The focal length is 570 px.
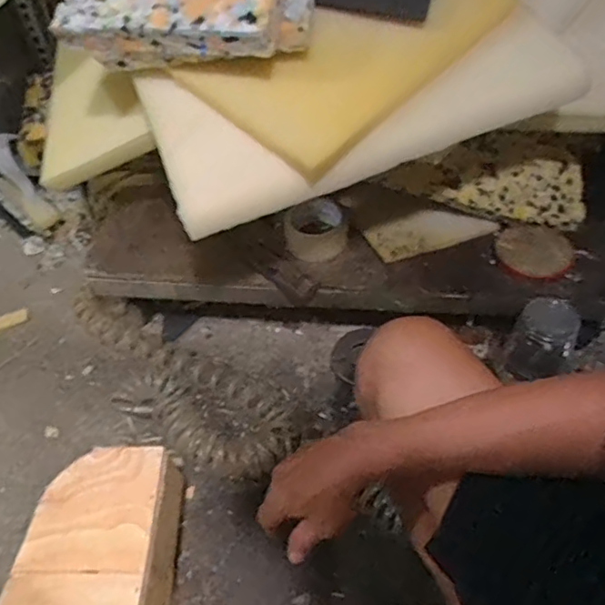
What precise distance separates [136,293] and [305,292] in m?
0.278

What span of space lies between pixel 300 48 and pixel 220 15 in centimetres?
9.3

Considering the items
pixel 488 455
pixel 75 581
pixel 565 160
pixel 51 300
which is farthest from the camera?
pixel 51 300

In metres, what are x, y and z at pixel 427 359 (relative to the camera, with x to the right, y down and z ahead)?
(0.118, 0.054, 0.544)

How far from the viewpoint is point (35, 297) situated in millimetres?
1087

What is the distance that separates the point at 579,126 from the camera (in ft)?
2.491

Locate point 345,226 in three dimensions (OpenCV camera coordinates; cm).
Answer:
(6.4, -11.6, 85.7)

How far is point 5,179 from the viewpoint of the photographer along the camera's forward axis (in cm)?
118.2

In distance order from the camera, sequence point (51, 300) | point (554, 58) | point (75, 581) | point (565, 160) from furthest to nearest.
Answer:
point (51, 300)
point (565, 160)
point (554, 58)
point (75, 581)

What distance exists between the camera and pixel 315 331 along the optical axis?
0.996 meters

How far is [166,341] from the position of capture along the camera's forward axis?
1.007 meters

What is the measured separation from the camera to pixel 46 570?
575mm

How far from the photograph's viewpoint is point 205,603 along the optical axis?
2.414 feet

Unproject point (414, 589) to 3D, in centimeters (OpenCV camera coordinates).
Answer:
(13.9, 35.6, 72.9)

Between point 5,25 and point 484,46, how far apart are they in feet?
2.503

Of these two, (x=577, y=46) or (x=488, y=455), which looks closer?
(x=488, y=455)

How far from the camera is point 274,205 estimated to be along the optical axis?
59.0cm

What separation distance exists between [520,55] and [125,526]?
0.690m

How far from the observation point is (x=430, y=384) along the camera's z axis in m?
0.537

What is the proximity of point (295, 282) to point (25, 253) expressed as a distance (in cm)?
68.0

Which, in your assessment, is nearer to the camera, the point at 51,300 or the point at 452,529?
the point at 452,529

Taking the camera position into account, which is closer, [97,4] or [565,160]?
[97,4]

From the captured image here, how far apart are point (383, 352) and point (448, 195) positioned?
376mm
